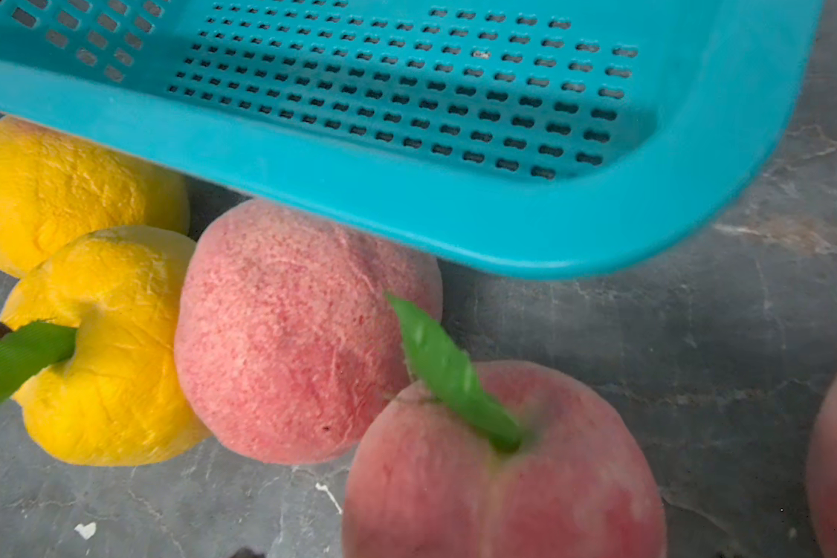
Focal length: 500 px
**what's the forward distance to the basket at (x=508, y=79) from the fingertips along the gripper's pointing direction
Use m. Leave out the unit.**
0.155

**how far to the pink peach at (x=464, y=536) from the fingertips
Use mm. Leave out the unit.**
8

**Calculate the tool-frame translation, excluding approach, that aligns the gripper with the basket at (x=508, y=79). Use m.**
0.008 right, 0.050 up

